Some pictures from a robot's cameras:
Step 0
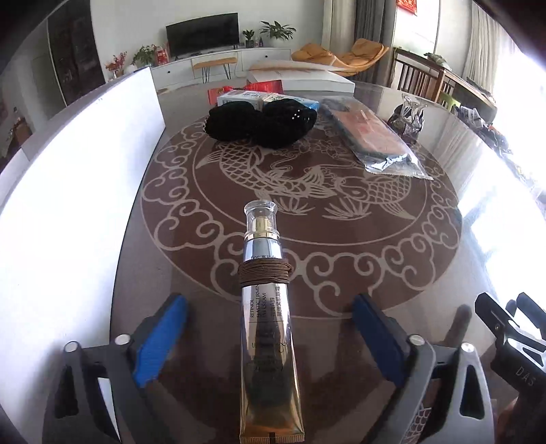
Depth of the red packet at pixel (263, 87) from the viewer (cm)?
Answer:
~27.5 cm
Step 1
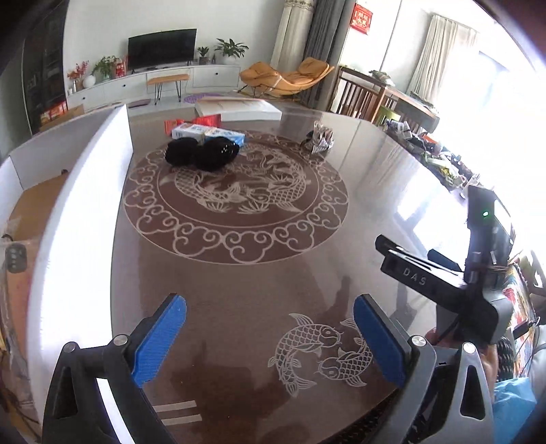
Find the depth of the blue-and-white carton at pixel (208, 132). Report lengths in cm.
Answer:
~34.5 cm
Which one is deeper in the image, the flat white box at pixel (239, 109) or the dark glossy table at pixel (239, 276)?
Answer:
the flat white box
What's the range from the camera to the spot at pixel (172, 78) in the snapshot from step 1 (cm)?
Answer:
~171.1 cm
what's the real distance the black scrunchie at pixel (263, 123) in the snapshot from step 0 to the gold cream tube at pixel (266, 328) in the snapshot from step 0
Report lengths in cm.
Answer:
~17.0 cm
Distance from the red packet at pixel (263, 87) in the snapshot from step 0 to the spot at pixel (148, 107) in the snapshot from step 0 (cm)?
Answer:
~18.2 cm
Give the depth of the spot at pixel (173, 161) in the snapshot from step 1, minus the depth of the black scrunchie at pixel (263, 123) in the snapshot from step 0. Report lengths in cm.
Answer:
11.3 cm
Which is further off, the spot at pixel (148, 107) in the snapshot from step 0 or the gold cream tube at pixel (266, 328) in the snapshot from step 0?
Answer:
the spot at pixel (148, 107) in the snapshot from step 0
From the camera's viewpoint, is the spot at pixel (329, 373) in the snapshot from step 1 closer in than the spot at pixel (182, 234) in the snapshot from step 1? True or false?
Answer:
true
